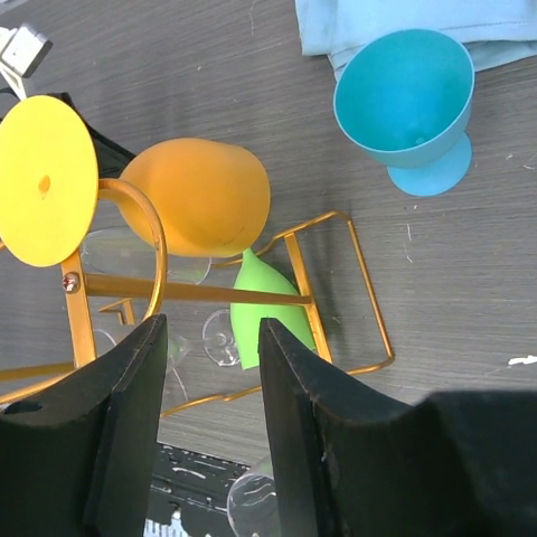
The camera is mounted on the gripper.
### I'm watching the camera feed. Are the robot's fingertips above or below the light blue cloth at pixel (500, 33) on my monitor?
below

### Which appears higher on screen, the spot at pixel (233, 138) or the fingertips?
the spot at pixel (233, 138)

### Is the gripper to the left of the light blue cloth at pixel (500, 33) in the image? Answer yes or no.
yes

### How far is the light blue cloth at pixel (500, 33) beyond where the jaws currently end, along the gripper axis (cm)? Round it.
30 cm

